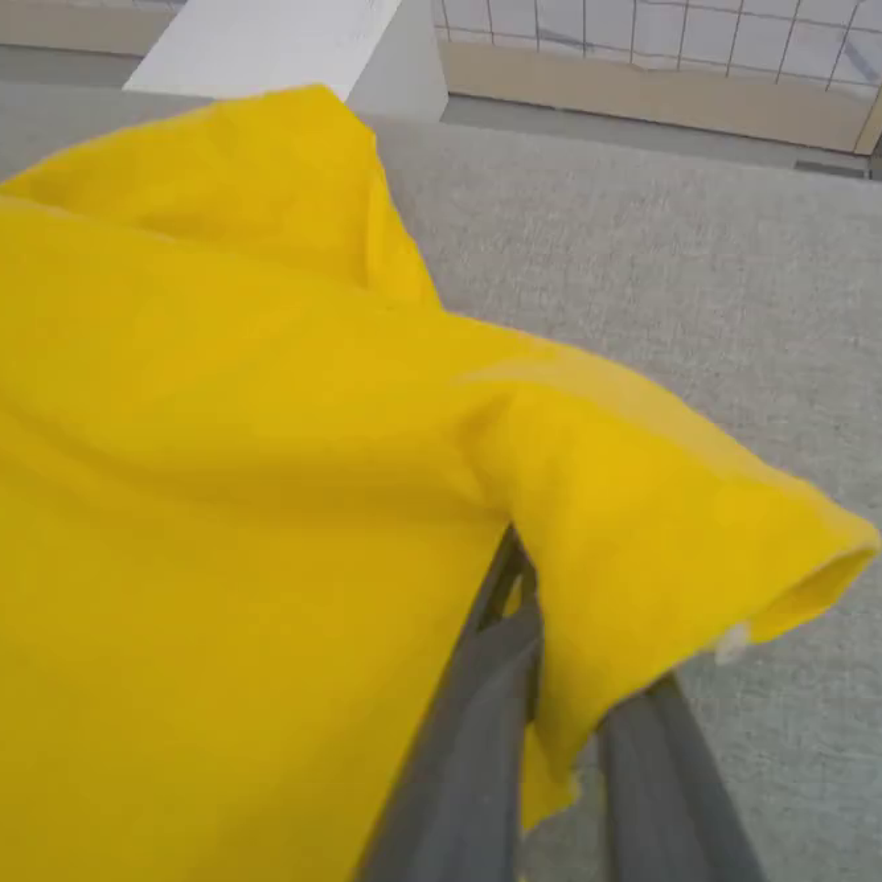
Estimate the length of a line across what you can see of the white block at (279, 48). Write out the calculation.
True size ~ 26.9 cm
Opposite edges: (159, 40), (441, 61)
Size in pixels = sqrt((441 - 159)**2 + (61 - 40)**2) = 283 px
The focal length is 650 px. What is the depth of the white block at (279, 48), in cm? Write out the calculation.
Depth = focal length * true size / size in pixels = 650 * 26.9 / 283 = 61.8 cm
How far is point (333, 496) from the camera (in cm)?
14.6
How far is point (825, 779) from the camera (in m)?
0.134
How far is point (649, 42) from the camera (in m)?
0.609
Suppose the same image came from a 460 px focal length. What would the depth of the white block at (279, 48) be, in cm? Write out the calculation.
Depth = focal length * true size / size in pixels = 460 * 26.9 / 283 = 43.7 cm
